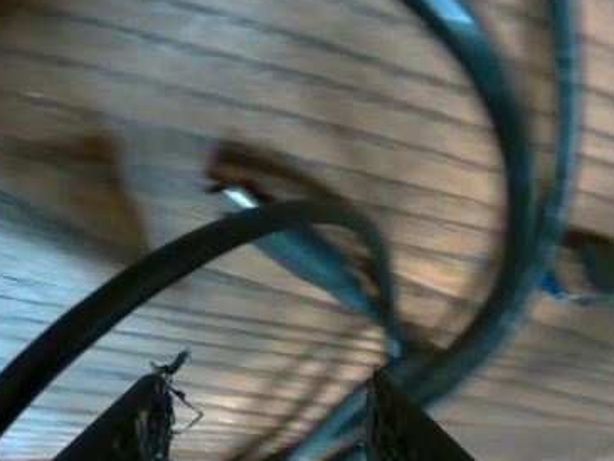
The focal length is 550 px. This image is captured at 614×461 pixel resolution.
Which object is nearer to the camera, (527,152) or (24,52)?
(24,52)

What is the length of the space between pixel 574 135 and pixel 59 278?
0.354ft

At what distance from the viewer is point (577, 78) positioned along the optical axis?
111 millimetres

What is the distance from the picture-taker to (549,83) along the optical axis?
0.357 ft

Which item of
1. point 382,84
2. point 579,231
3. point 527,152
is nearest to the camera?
point 382,84

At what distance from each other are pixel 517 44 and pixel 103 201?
7.9 cm

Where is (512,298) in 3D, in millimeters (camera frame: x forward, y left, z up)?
(146, -53, -18)

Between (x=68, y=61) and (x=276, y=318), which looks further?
(x=276, y=318)

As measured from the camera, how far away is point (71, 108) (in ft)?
0.257

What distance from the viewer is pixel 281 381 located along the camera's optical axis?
132mm

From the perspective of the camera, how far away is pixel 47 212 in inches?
3.40

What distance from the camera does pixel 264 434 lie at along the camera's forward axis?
0.142 metres

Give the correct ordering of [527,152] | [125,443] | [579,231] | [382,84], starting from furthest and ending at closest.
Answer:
[579,231] > [527,152] > [382,84] > [125,443]

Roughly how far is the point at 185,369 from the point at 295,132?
5.8 cm

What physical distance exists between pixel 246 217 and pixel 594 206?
8.9cm

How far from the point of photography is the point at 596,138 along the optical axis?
0.403 ft

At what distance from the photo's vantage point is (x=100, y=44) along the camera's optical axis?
0.246ft

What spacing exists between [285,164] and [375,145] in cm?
1.8

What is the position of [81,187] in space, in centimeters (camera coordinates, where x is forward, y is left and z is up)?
(8.6, 3.6, 0.7)

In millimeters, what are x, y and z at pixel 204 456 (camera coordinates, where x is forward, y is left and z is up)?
(139, 26, -57)

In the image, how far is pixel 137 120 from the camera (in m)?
0.083

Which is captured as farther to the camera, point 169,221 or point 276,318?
point 276,318

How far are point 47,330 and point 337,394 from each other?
77mm
